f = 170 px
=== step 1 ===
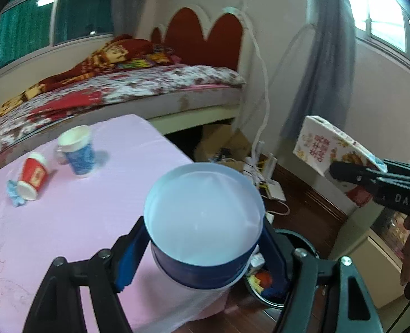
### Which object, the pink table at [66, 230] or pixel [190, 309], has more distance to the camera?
I'd go with pixel [190, 309].

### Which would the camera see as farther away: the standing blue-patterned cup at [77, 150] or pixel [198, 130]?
It's pixel [198, 130].

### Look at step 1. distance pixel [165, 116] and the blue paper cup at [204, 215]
About 71.2 cm apart.

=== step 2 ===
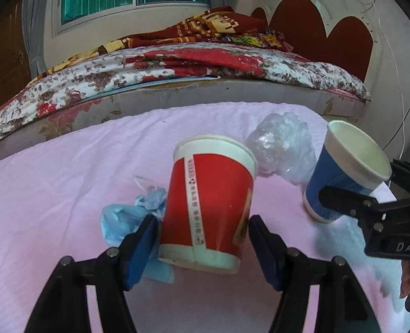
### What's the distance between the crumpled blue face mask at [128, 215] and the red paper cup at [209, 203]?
Just about 5.3 cm.

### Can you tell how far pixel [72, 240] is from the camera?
The camera is 11.7 cm from pixel [72, 240].

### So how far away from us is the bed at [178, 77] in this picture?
About 33.1 cm.

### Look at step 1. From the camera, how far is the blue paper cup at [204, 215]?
It's about 9.4 cm away.

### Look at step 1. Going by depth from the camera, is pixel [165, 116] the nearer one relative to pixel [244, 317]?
no

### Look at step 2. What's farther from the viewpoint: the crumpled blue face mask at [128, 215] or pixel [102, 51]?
Pixel [102, 51] is further.

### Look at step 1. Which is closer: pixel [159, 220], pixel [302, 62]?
It looks like pixel [159, 220] is nearer.

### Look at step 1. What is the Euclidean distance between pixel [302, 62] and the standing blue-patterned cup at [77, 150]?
Best guess: 99.0 cm.

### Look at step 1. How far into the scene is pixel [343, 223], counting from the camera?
About 72.9 cm from the camera.

